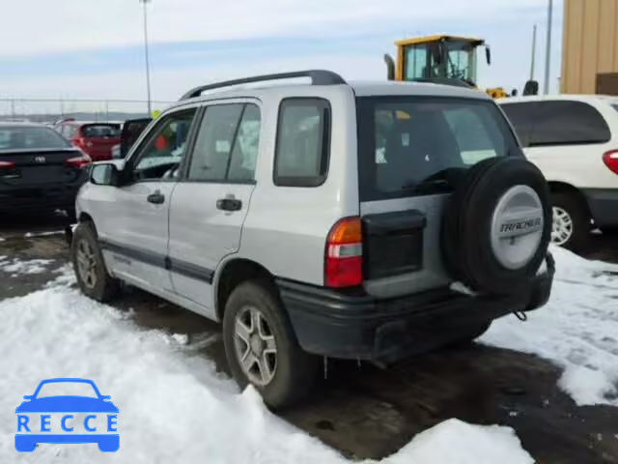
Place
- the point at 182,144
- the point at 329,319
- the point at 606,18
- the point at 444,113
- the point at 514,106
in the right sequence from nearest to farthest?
the point at 329,319 → the point at 444,113 → the point at 182,144 → the point at 514,106 → the point at 606,18

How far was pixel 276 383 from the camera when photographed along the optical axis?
11.6 ft

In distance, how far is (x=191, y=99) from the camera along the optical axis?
4492 millimetres

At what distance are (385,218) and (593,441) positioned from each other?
60.3 inches

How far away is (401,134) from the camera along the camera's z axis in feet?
11.4

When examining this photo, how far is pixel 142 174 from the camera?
15.9 feet

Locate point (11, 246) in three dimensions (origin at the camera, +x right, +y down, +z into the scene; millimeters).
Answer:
(-3832, 180, 8438)

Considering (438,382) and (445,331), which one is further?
(438,382)

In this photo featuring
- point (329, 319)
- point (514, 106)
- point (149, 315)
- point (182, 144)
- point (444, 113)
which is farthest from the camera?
point (514, 106)

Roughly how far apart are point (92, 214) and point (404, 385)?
9.89ft

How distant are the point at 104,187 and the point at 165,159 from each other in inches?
31.9

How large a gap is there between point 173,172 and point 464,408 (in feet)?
7.89

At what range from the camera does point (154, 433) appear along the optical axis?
3.29 m

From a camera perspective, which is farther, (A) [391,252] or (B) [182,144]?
(B) [182,144]

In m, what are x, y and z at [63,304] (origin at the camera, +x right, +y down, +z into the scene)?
(-2.03, 0.59, 5.41)

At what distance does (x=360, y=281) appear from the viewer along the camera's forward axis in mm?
3139

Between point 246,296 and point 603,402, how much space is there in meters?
2.09

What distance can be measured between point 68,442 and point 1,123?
8.07 metres

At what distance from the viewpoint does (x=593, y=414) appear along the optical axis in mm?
3570

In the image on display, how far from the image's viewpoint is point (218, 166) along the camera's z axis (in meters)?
3.99

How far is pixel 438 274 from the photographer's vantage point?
341cm

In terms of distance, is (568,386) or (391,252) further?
(568,386)

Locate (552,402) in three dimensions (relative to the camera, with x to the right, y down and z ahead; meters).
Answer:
(1.38, 0.97, 3.72)
